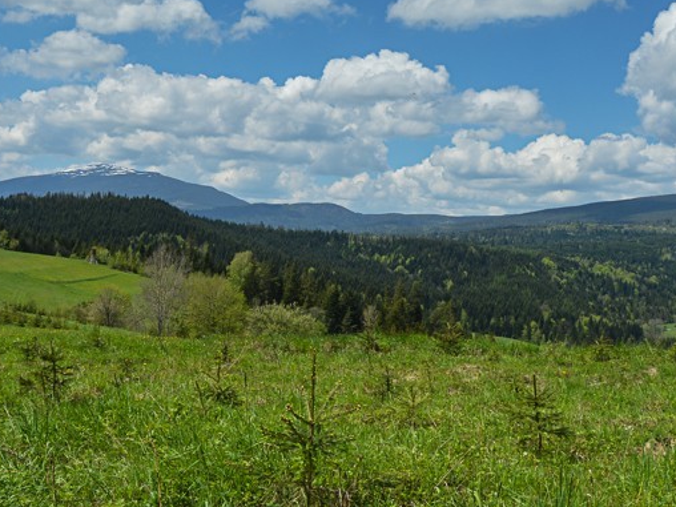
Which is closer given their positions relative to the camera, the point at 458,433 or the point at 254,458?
the point at 254,458

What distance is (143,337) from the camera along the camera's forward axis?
2458cm

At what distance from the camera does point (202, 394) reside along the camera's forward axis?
856 centimetres

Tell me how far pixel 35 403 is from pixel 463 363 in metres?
11.7

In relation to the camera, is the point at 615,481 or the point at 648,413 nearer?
the point at 615,481

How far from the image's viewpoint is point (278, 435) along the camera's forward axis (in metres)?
5.08

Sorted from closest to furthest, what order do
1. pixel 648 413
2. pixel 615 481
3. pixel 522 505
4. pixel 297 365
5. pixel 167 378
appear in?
pixel 522 505
pixel 615 481
pixel 648 413
pixel 167 378
pixel 297 365

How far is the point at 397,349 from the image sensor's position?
20145mm

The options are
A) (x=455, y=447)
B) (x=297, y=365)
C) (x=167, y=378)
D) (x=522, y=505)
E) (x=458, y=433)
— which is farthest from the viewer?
(x=297, y=365)

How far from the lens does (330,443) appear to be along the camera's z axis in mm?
4975

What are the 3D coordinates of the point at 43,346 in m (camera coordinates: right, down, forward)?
(-9.60, 3.03, 18.48)

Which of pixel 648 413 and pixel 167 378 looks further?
pixel 167 378

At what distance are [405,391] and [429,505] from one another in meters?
6.48

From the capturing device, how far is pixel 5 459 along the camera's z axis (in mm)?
6138

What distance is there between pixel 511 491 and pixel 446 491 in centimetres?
63

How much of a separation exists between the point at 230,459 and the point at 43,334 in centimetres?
2337

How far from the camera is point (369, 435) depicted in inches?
294

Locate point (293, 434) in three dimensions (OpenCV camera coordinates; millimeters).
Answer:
(-395, 1572, 5060)

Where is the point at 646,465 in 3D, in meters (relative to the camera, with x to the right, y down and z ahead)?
(3.14, 2.16, 6.08)

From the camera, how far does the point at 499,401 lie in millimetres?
10746

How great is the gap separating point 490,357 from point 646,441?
1048 centimetres

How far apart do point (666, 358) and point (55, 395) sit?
16.9 m

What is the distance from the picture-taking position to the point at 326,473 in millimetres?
5060
